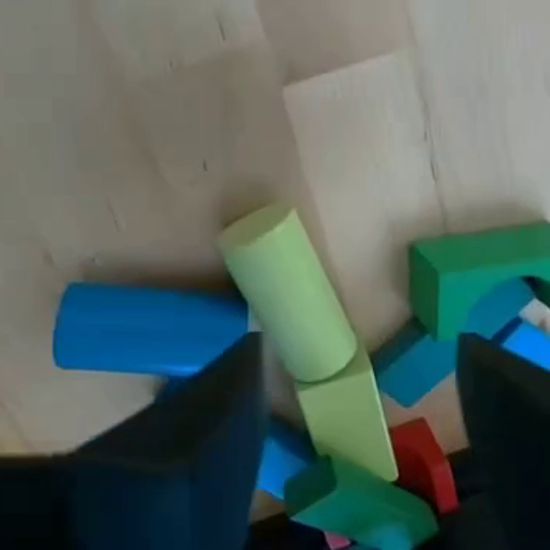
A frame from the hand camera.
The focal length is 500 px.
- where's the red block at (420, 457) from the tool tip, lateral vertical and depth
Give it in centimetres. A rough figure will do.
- 3 cm right, 10 cm down and 8 cm forward
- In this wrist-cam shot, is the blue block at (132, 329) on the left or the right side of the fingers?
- left
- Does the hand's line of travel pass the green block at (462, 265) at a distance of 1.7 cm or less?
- no
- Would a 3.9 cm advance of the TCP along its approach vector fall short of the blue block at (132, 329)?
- yes
